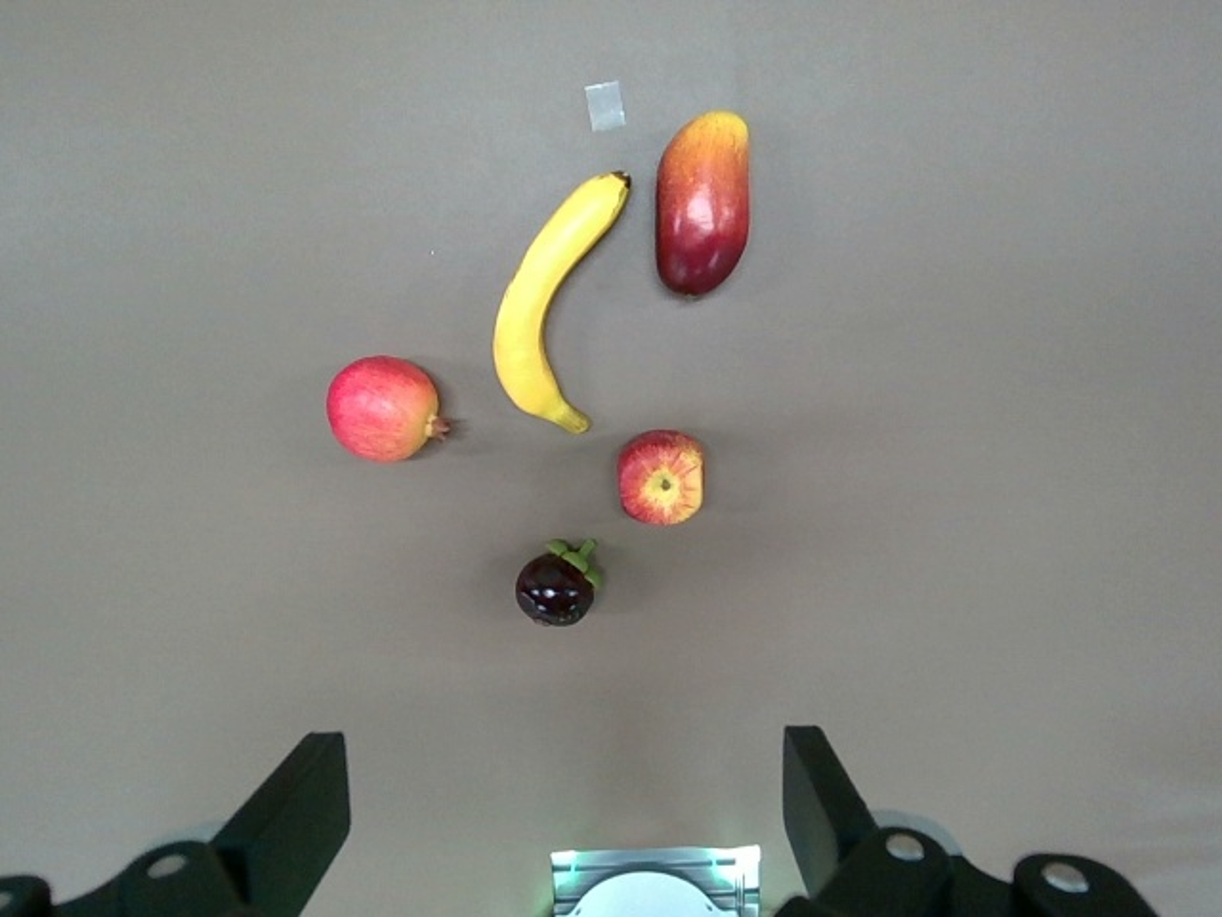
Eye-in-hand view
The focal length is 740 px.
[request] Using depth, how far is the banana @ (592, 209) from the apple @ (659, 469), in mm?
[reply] They're about 185 mm apart.
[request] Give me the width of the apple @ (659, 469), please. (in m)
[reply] Roughly 0.059 m.
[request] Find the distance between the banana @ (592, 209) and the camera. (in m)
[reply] It's roughly 0.504 m from the lens.
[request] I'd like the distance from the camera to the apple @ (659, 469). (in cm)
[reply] Approximately 52.8 cm.
